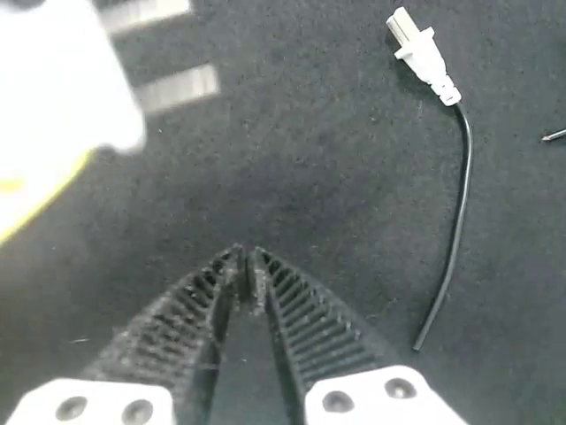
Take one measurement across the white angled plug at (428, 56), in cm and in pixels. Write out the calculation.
Real size ≈ 4.3 cm
Edges: (389, 17), (451, 79)
Apparent size = sqrt((451 - 389)^2 + (79 - 17)^2) = 88 px
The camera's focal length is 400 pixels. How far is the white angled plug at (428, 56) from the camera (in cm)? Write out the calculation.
Depth = focal length * real size / apparent size = 400 * 4.3 / 88 = 19.5 cm
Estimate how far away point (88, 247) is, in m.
0.185
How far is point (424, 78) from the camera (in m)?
0.199
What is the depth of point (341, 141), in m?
0.201
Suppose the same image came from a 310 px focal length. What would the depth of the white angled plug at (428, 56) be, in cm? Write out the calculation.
Depth = focal length * real size / apparent size = 310 * 4.3 / 88 = 15.1 cm
